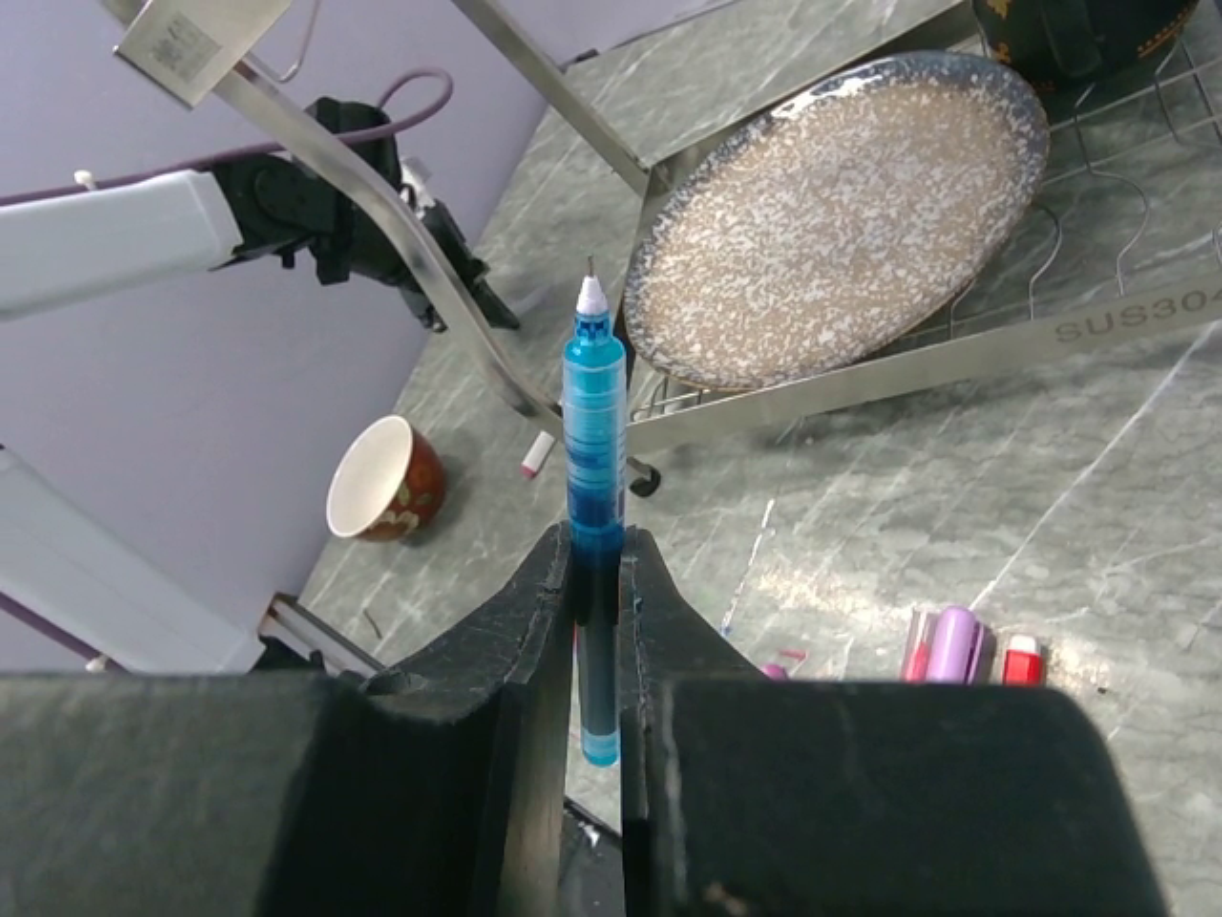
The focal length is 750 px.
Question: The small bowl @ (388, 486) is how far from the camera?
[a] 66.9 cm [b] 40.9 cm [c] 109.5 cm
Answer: [a]

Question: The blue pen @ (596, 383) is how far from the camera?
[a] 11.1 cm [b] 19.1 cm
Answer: [a]

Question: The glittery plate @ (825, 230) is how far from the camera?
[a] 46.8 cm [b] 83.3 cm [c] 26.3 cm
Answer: [a]

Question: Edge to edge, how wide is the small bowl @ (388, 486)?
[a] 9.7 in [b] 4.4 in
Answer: [b]

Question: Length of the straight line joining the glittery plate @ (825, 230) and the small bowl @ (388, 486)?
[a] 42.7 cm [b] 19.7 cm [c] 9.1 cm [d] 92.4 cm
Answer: [a]

